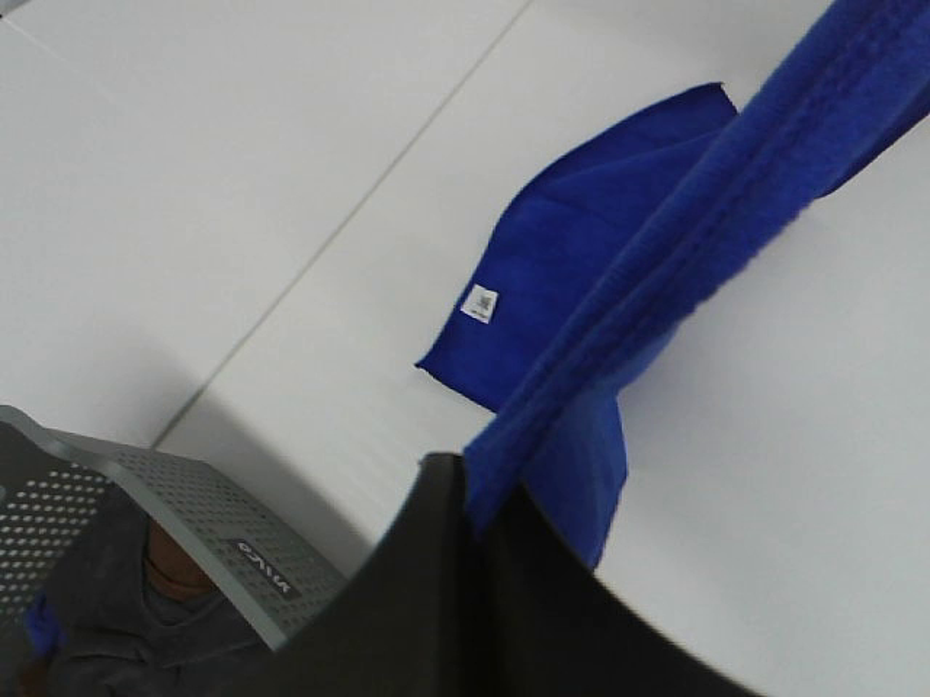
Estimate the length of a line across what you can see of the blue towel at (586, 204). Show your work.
Actual size ≈ 28.3 cm
Endpoints: (443, 382), (673, 97)
Size in the image = √((673 - 443)² + (382 - 97)²) = 366 px
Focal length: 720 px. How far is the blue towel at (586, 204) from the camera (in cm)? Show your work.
Depth = focal length · actual size / size in the image = 720 · 28.3 / 366 = 55.7 cm
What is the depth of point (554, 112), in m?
0.594
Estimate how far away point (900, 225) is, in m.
0.484
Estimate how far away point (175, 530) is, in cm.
40.3
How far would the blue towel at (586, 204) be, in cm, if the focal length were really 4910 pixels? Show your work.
Depth = focal length · actual size / size in the image = 4910 · 28.3 / 366 = 379.7 cm
